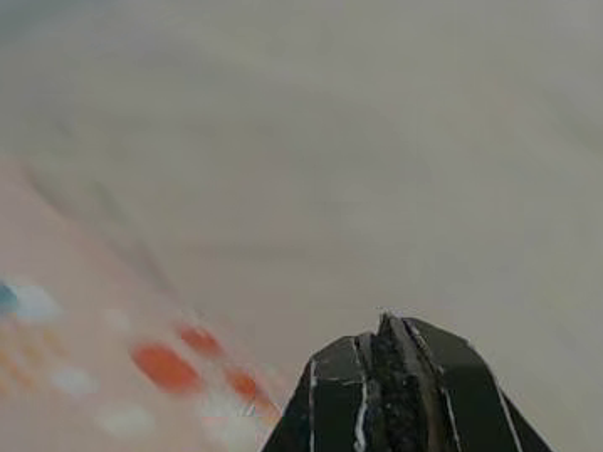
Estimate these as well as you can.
More than 80 centimeters between the camera and point (31, 234)?
no
More than 170 centimeters between the camera and point (49, 42)?
no
More than 20 centimeters between the camera and point (56, 430)?
yes
More than 90 centimeters between the camera and point (298, 185)?
no
More than 45 centimeters between the camera and point (229, 394)?
no
